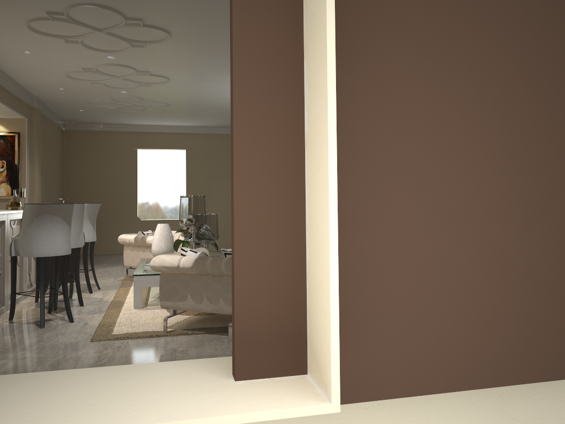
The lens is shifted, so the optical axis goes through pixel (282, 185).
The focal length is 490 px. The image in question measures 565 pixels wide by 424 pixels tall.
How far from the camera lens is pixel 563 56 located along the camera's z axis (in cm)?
108

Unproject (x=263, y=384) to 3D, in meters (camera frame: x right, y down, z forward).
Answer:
(-0.03, 0.35, 0.87)

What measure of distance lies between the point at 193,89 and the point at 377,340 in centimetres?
567

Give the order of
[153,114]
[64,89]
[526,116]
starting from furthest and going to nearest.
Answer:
1. [153,114]
2. [64,89]
3. [526,116]

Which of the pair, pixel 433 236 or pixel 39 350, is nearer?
pixel 433 236

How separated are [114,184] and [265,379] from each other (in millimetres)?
8682

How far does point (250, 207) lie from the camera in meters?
0.91

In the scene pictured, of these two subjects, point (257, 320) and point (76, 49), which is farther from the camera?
point (76, 49)

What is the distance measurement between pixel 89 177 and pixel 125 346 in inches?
251

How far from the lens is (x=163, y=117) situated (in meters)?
8.27

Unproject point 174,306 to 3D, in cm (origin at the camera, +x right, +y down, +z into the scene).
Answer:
(-78, 87, 353)

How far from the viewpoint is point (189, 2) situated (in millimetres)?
3521

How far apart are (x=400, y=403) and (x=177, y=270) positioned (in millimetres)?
2585

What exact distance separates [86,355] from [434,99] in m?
2.79

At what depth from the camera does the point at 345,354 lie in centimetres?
94

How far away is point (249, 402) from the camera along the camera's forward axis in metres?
0.79

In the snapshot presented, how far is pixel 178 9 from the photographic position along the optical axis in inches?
143

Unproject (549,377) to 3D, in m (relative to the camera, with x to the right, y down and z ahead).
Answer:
(0.57, 0.41, 1.04)

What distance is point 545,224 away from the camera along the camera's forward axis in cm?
105

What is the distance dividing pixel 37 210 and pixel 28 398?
3.21 meters

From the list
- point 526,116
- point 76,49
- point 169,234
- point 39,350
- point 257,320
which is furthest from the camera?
point 169,234

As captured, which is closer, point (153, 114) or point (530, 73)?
point (530, 73)

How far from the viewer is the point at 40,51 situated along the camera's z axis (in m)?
4.64
